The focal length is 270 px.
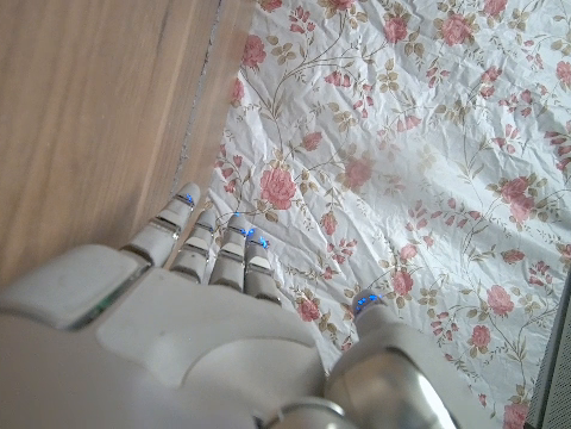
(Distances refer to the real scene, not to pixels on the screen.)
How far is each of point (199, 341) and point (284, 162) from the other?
52.6cm

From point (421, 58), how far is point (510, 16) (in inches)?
7.90

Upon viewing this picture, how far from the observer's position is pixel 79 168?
0.372 feet

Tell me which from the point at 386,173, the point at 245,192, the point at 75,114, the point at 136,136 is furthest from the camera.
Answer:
the point at 386,173

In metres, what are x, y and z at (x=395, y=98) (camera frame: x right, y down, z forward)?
(0.225, -0.224, 0.601)

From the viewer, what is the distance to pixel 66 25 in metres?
0.09

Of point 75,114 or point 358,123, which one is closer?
point 75,114

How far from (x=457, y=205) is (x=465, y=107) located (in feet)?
0.62

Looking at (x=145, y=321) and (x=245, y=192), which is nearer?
(x=145, y=321)

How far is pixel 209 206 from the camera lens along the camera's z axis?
1.763ft

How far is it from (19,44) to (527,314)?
878 millimetres

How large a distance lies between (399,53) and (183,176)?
52.7 cm

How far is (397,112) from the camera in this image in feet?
1.98

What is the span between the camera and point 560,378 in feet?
4.15

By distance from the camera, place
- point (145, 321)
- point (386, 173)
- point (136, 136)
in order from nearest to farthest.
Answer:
point (145, 321), point (136, 136), point (386, 173)

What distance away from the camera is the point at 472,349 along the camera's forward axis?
24.92 inches

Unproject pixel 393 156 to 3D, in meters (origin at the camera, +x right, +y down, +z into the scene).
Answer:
(0.222, -0.112, 0.601)

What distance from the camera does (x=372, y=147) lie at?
0.59m

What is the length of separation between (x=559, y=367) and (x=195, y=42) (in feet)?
5.78

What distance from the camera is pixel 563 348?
4.091 ft

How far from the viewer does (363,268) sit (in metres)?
0.58

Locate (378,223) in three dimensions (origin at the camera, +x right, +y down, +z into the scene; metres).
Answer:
(0.195, 0.019, 0.601)
